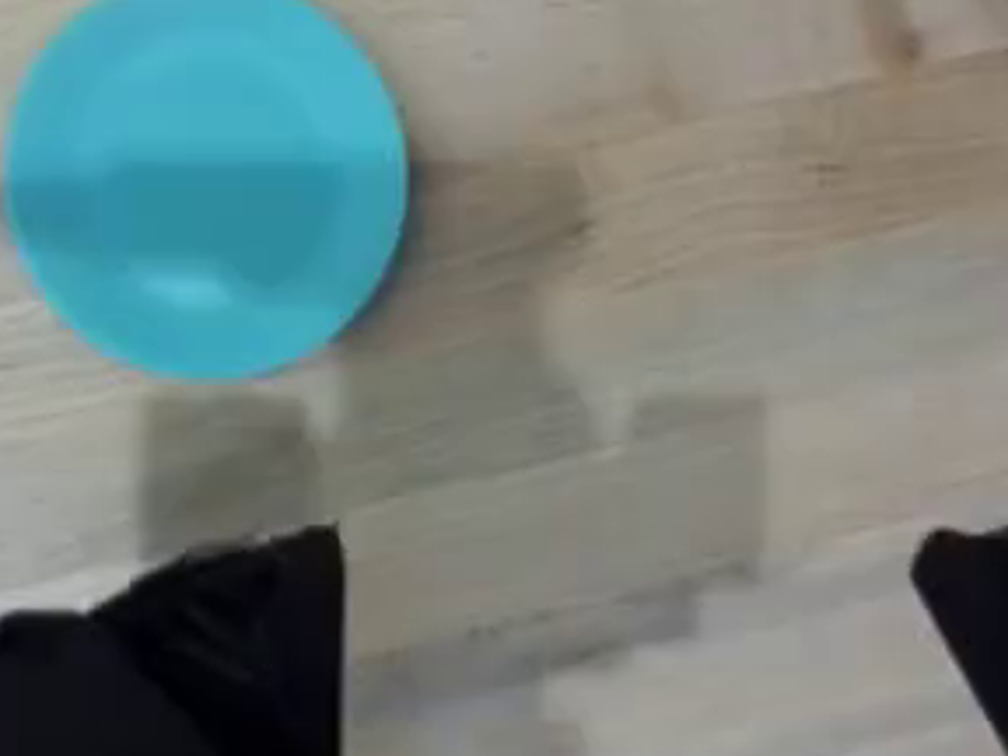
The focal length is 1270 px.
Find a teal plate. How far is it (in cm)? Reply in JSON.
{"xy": [204, 169], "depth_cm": 37.1}
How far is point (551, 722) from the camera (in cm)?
40.4
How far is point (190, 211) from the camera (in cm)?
37.2
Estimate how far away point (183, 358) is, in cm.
37.4
